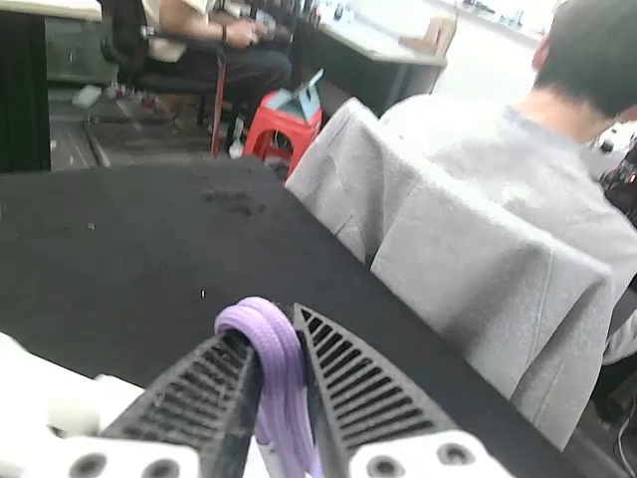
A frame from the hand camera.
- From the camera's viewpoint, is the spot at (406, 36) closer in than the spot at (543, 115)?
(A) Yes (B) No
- (B) No
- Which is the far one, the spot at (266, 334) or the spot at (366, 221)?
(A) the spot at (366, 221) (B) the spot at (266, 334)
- (A) the spot at (366, 221)
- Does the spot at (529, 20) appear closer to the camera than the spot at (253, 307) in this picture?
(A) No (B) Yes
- (A) No
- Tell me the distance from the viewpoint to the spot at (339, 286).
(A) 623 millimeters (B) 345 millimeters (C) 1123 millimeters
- (A) 623 millimeters
